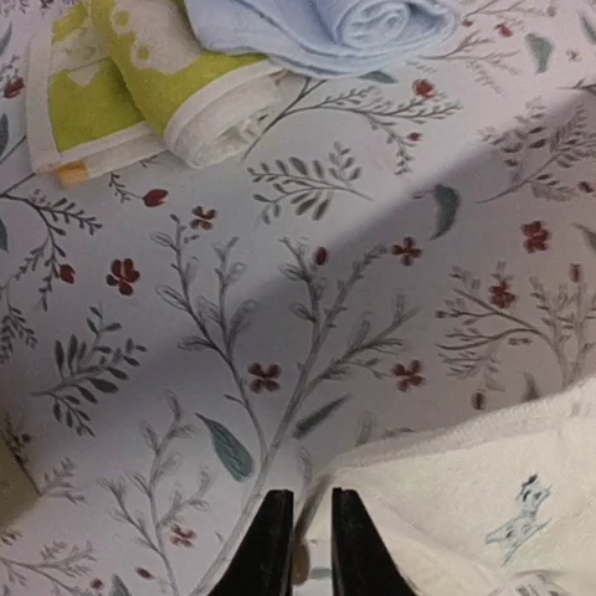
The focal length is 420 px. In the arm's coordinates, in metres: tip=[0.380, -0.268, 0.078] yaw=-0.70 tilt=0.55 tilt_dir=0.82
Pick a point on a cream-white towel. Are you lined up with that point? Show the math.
Cream-white towel: at (577, 487)
Spot straight below the gripper: (306, 432)
Gap right in the image ≈ 0.136 m
Gap up in the image ≈ -0.040 m
Image right, in the arm's axes = (cos(yaw), sin(yaw)) = (cos(-0.70), sin(-0.70)) = (0.765, -0.644)
Image up, in the arm's axes = (-sin(yaw), cos(yaw)) = (0.644, 0.765)
Move = gap right × image right + gap up × image up = 0.136 × (0.765, -0.644) + (-0.040) × (0.644, 0.765) = (0.078, -0.118) m
Goal = tip + move = (0.380, -0.268) + (0.078, -0.118) = (0.458, -0.386) m
Distance to move = √(0.078² + (-0.118)²) = 0.141 m
Lined up (within 0.02 m)? 0.141 ≥ 0.02, so no
